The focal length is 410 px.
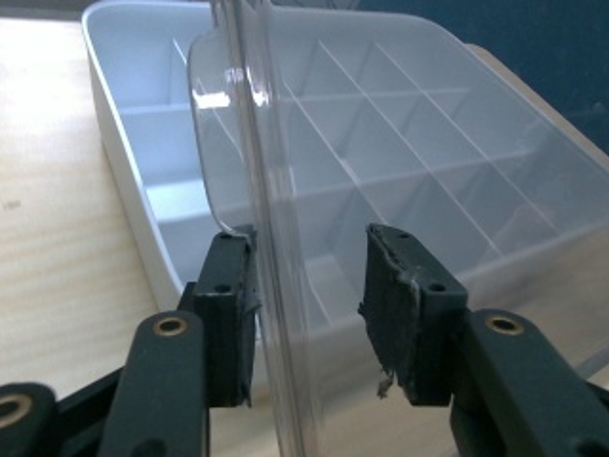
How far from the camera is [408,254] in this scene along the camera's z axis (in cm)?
8.8

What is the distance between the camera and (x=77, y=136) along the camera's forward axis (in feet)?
0.887

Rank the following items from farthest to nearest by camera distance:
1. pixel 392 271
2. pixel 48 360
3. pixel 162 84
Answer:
pixel 162 84
pixel 48 360
pixel 392 271

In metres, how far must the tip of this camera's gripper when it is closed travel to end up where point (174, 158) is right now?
0.185

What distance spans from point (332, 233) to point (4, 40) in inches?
11.55

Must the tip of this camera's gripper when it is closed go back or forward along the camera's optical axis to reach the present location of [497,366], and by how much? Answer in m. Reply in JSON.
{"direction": "back", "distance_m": 0.051}

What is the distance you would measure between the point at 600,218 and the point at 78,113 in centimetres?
35.3

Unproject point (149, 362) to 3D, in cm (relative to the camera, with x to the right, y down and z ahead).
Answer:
(-2.3, 2.0, 5.9)

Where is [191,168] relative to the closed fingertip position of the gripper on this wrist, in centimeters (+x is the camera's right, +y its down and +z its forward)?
(-8.0, -4.7, 16.4)

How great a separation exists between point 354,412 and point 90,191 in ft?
0.660

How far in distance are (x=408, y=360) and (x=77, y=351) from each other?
0.572ft

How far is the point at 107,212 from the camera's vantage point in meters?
0.243

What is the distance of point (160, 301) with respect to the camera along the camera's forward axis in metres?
0.200

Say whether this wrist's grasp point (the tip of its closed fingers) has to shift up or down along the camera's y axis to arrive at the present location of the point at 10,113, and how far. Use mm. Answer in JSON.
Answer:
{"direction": "up", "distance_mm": 84}

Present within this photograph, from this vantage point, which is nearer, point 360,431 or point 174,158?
point 360,431

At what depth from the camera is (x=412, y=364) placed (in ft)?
0.251

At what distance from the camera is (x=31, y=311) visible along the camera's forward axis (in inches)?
7.61

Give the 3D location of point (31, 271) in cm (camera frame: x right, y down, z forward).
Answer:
(-14.3, 2.2, 20.5)

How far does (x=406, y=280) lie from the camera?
0.079 metres

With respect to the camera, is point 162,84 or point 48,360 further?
point 162,84

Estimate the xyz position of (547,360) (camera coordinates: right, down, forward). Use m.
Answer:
(0.036, 0.020, 0.063)

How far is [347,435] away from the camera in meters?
0.210

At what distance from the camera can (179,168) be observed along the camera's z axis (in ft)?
0.892

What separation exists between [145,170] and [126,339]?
0.111 meters

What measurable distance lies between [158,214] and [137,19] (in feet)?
0.402

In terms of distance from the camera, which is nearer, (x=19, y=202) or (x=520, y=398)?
(x=520, y=398)

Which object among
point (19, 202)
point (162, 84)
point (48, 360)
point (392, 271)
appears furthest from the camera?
point (162, 84)
